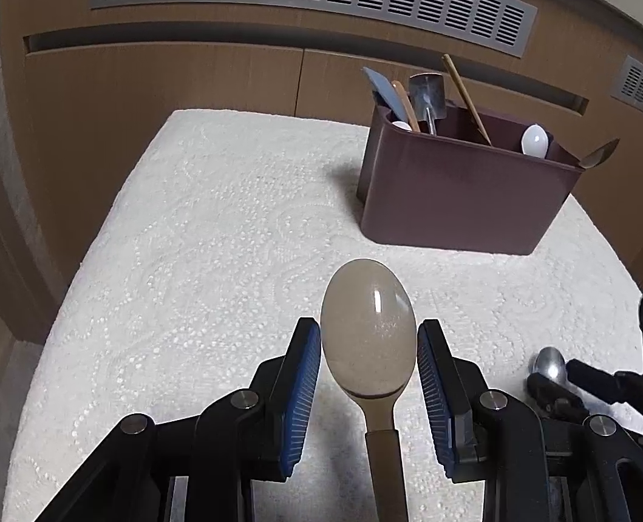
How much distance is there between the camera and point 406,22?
380mm

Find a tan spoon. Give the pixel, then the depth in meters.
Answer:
(368, 329), 0.121 meters

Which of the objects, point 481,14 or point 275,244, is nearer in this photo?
point 275,244

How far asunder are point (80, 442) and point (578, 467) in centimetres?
22.3

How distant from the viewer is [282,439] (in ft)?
0.25

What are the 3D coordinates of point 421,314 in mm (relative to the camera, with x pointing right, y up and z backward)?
(71, -39, -261)

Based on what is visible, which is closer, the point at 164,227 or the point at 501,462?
the point at 501,462

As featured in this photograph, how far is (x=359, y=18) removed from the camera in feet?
1.25

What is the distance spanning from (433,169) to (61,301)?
0.82 metres

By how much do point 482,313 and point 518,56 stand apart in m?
0.37

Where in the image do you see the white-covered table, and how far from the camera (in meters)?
(220, 244), 0.283 meters

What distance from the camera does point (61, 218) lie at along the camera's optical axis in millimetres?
585

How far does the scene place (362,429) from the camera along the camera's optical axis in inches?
7.73

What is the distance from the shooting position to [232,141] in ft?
1.30

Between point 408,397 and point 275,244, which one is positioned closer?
point 408,397

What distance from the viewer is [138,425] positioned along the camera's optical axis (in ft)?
0.24

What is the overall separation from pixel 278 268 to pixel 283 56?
29.7 cm

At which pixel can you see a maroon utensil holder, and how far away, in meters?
(462, 208), 0.283 meters

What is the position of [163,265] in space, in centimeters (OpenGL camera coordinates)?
(-11.8, -0.5, -25.9)

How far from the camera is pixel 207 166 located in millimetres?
355
